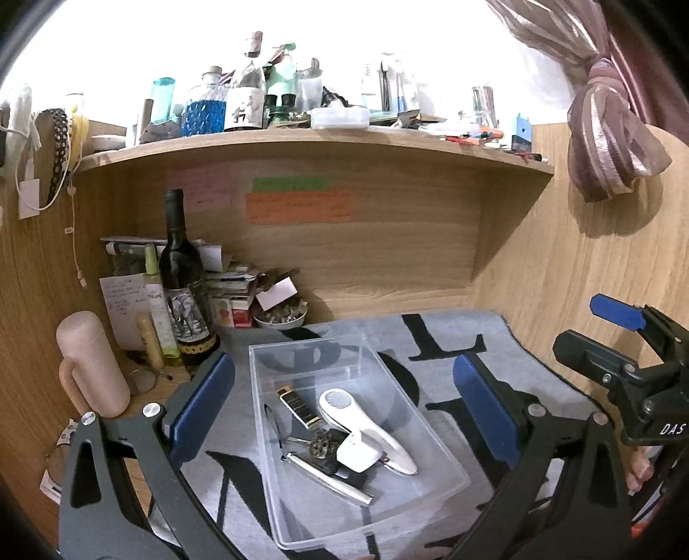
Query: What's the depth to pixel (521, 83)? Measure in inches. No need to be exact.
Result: 14 in
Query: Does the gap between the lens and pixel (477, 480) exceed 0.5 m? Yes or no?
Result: No
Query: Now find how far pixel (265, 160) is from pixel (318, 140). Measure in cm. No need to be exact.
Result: 23 cm
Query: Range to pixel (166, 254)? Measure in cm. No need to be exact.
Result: 31 cm
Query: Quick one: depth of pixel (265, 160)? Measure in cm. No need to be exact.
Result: 46 cm
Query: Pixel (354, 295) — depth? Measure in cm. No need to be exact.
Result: 59 cm
